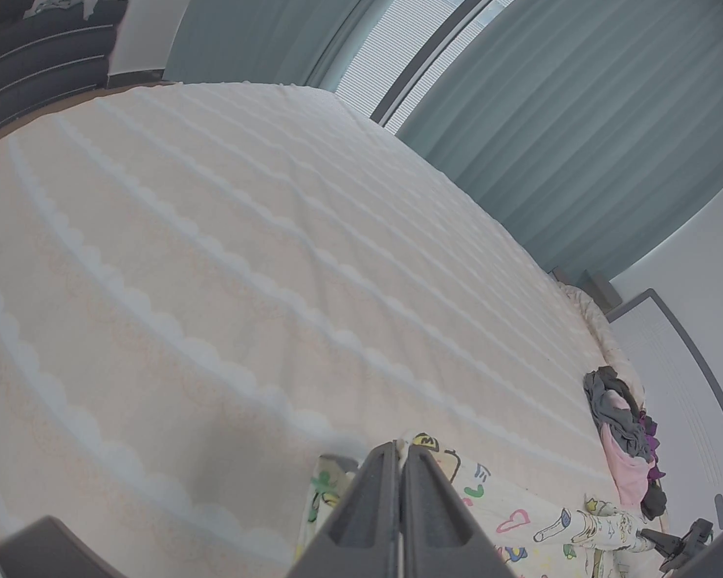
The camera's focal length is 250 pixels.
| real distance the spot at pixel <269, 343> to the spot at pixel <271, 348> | 0.4 centimetres |
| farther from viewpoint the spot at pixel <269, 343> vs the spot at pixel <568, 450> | The spot at pixel <568, 450> |
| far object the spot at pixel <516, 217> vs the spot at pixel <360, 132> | The spot at pixel <516, 217> |
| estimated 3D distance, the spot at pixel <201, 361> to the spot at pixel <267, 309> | 6.4 centimetres |
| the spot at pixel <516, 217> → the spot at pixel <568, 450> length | 142.3 centimetres |
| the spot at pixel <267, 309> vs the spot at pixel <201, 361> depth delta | 5.0 centimetres |
